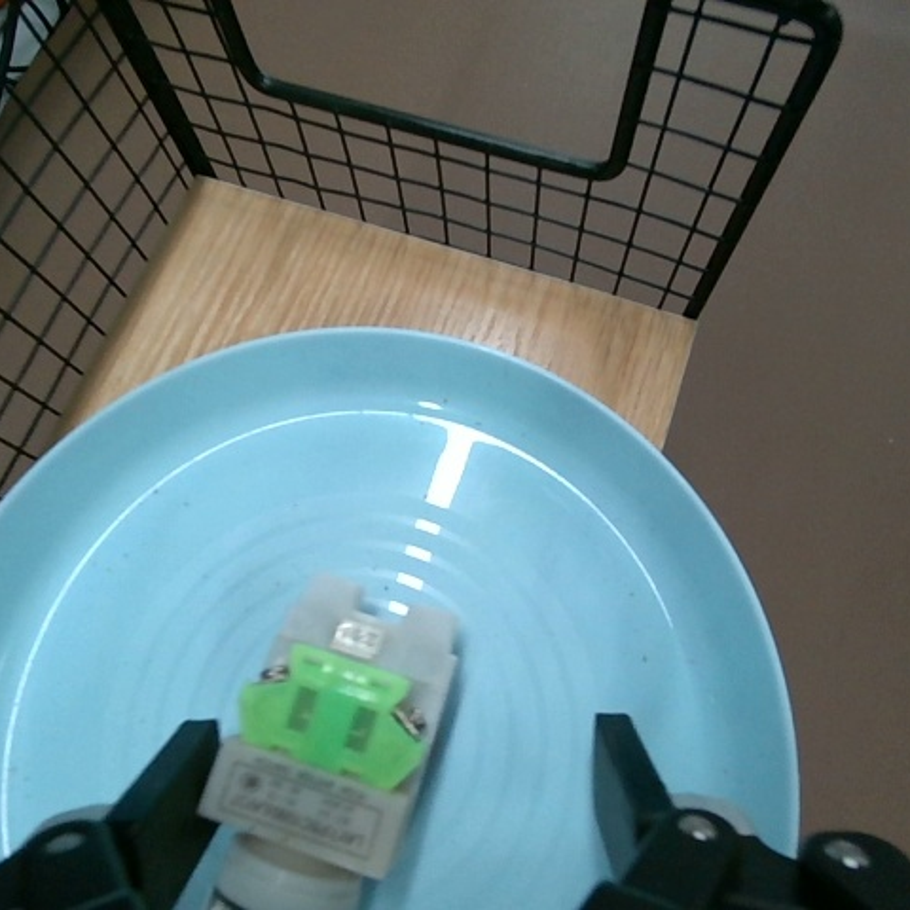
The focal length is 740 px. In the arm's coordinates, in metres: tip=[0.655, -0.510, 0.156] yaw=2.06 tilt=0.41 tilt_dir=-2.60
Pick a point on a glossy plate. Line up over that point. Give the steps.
Glossy plate: pixel (601, 550)
Spot straight below the gripper: (411, 741)
Offset right in the picture ≈ 0.045 m
Offset up in the picture ≈ 0.042 m
Picture right, in the arm's axes = (cos(yaw), sin(yaw)) = (cos(2.06), sin(2.06)) = (-0.470, 0.883)
Picture up, in the arm's axes = (-sin(yaw), cos(yaw)) = (-0.883, -0.470)
Move = offset right * picture right + offset up * picture up = 0.045 * (-0.470, 0.883) + 0.042 * (-0.883, -0.470) = (-0.058, 0.020) m
New position = tip + move = (0.655, -0.510) + (-0.058, 0.020) = (0.597, -0.490) m
Length of the move = sqrt((-0.058)^2 + 0.020^2) = 0.061 m
Lined up before the move (within 0.02 m)? 0.061 >= 0.02, so no
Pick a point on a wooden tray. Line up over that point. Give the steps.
Wooden tray: pixel (416, 296)
Spot straight below the gripper: (411, 741)
Offset right in the picture ≈ 0.000 m
Offset up in the picture ≈ 0.115 m
Picture right, in the arm's axes = (cos(yaw), sin(yaw)) = (cos(2.06), sin(2.06)) = (-0.470, 0.883)
Picture up, in the arm's axes = (-sin(yaw), cos(yaw)) = (-0.883, -0.470)
Move = offset right * picture right + offset up * picture up = 0.000 * (-0.470, 0.883) + 0.115 * (-0.883, -0.470) = (-0.102, -0.054) m
New position = tip + move = (0.655, -0.510) + (-0.102, -0.054) = (0.553, -0.564) m
Length of the move = sqrt((-0.102)^2 + (-0.054)^2) = 0.115 m
Lined up before the move (within 0.02 m)? 0.115 >= 0.02, so no
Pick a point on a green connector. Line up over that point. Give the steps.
Green connector: pixel (336, 740)
Spot straight below the gripper: (411, 741)
Offset right in the picture ≈ -0.013 m
Offset up in the picture ≈ 0.001 m
Picture right, in the arm's axes = (cos(yaw), sin(yaw)) = (cos(2.06), sin(2.06)) = (-0.470, 0.883)
Picture up, in the arm's axes = (-sin(yaw), cos(yaw)) = (-0.883, -0.470)
Move = offset right * picture right + offset up * picture up = -0.013 * (-0.470, 0.883) + 0.001 * (-0.883, -0.470) = (0.005, -0.012) m
New position = tip + move = (0.655, -0.510) + (0.005, -0.012) = (0.660, -0.522) m
Length of the move = sqrt(0.005^2 + (-0.012)^2) = 0.013 m
Lined up before the move (within 0.02 m)? 0.013 < 0.02, so yes
